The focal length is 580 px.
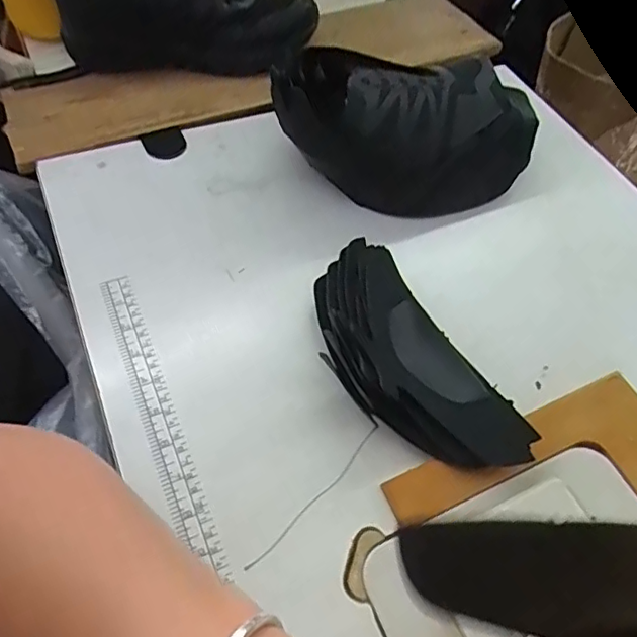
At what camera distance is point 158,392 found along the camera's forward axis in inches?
16.10

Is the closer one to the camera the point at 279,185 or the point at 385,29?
the point at 279,185

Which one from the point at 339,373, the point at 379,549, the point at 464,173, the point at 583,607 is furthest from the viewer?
the point at 464,173

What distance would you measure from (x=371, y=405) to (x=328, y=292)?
10.0 cm

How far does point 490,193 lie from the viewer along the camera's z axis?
54.3cm

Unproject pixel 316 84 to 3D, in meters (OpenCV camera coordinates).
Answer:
(-0.001, -0.188, 0.463)

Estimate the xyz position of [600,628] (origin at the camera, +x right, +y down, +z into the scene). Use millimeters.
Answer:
(80, 88, 164)

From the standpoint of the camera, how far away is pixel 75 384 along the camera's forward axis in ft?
1.610

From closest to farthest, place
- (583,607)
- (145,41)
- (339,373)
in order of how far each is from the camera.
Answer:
(583,607), (339,373), (145,41)

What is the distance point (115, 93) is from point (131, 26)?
6.8 centimetres

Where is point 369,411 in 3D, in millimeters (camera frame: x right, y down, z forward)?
(34, 61, 382)

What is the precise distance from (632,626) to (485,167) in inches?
16.88

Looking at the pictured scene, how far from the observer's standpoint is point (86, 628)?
23.4cm

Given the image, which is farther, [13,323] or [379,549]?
[13,323]

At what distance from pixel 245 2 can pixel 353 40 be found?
0.124 meters

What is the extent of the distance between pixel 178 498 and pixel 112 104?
0.438 metres

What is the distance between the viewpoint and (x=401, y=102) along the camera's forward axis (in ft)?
1.572

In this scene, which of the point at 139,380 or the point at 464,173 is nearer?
the point at 139,380

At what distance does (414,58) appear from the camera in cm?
65.6

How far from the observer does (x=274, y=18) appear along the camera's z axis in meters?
0.580

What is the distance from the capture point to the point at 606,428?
384 mm

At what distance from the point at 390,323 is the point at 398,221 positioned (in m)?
0.130

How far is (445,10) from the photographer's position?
701 mm
